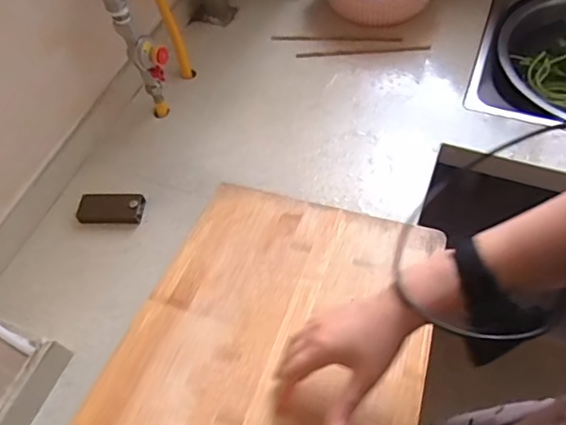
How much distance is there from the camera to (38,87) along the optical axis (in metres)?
0.753

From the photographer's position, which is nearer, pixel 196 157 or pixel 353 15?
pixel 196 157

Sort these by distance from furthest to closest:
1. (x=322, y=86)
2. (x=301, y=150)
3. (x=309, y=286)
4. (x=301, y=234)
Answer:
1. (x=322, y=86)
2. (x=301, y=150)
3. (x=301, y=234)
4. (x=309, y=286)

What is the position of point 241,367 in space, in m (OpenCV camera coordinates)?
(-0.044, 0.165, 0.575)

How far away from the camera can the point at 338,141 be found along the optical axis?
81.7 cm

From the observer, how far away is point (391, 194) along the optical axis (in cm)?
75.3

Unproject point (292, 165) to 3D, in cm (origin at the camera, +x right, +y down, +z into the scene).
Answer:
(1.6, -7.3, 80.1)

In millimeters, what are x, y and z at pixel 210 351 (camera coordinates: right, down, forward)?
(-79, 151, 587)

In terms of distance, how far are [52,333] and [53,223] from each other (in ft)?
0.555

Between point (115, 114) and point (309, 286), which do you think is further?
point (115, 114)

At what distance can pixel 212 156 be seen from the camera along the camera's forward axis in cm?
83.3

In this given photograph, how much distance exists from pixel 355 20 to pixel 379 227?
0.451 meters

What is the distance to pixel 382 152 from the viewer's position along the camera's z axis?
0.800 meters

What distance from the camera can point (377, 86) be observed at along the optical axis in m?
0.878

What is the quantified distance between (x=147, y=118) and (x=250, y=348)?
462 millimetres

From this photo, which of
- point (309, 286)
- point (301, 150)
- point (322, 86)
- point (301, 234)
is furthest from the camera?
point (322, 86)

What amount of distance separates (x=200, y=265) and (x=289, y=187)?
18.9 cm

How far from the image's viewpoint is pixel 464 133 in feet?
2.634

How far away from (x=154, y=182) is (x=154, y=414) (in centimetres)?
37.3

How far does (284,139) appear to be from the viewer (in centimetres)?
83.0

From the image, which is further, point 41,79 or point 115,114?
point 115,114

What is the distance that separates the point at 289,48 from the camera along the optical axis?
37.36 inches

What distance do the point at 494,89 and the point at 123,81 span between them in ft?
2.003
